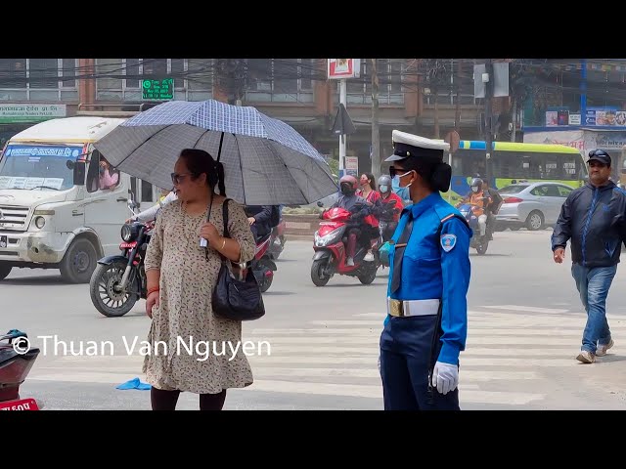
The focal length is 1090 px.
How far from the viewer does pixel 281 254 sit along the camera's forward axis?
21.9 m

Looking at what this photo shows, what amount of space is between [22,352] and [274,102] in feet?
120

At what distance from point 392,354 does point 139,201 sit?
13.4m

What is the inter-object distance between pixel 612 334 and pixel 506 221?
21260 mm

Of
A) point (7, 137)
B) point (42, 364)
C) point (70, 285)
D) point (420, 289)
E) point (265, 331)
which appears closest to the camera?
point (420, 289)

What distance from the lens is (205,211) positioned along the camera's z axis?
493 cm

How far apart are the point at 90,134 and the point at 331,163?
16.1 metres

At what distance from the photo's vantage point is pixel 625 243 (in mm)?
8641

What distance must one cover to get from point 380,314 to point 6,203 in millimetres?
5957

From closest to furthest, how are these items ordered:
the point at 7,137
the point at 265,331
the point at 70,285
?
1. the point at 265,331
2. the point at 70,285
3. the point at 7,137

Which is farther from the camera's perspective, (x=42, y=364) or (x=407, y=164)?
(x=42, y=364)

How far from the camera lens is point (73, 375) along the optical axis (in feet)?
27.1

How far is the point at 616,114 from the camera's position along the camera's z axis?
4069 cm

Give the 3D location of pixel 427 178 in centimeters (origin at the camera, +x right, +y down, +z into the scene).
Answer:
(47, -23, 449)

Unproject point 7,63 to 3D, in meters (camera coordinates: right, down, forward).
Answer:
(-10.93, -6.14, 38.97)

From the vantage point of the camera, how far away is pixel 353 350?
9.62m

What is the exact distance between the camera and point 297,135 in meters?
5.46

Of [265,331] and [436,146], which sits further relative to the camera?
[265,331]

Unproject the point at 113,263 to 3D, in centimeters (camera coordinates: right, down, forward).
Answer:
(-212, 31, 1161)

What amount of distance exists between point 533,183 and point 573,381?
81.0 feet

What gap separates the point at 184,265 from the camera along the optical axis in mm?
4848

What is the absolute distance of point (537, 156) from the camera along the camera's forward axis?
37812 mm
